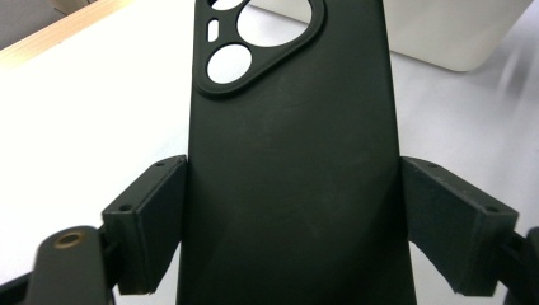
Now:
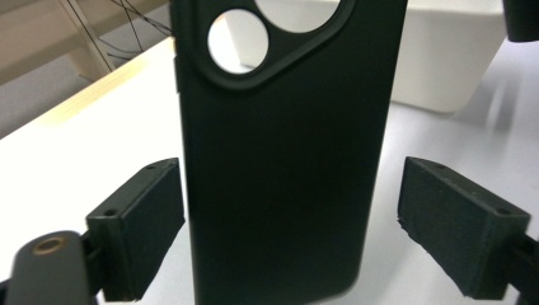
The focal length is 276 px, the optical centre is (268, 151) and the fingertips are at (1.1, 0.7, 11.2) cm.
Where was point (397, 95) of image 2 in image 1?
[406, 50]
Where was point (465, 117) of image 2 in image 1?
[479, 77]
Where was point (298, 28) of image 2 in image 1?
out of view
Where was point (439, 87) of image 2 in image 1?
[452, 47]
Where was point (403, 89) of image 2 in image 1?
[413, 45]
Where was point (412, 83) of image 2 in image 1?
[422, 40]
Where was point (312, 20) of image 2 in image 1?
out of view
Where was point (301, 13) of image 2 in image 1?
out of view
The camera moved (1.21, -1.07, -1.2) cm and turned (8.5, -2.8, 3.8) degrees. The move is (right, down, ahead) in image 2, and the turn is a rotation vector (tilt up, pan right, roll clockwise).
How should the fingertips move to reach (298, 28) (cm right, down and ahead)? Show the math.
Same point in image 1: out of view, so can't triangulate
Estimated depth ≈ 27.6 cm
Right of the camera = (x - centre x) * depth / focal length = (298 - 268) * 27.6 / 276 = 3.0 cm
Down from the camera = (y - centre y) * depth / focal length = (28 - 151) * 27.6 / 276 = -12.3 cm
Offset = (right, down, depth) - fingertips = (3.0, -12.3, 27.6) - (1.1, 0.7, 11.2) = (1.9, -13.0, 16.4) cm
Between the fingers? no
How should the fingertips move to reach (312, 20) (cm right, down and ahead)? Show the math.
Same point in image 1: out of view, so can't triangulate
Estimated depth ≈ 26.3 cm
Right of the camera = (x - centre x) * depth / focal length = (312 - 268) * 26.3 / 276 = 4.2 cm
Down from the camera = (y - centre y) * depth / focal length = (20 - 151) * 26.3 / 276 = -12.5 cm
Offset = (right, down, depth) - fingertips = (4.2, -12.5, 26.3) - (1.1, 0.7, 11.2) = (3.1, -13.2, 15.1) cm
Between the fingers? no
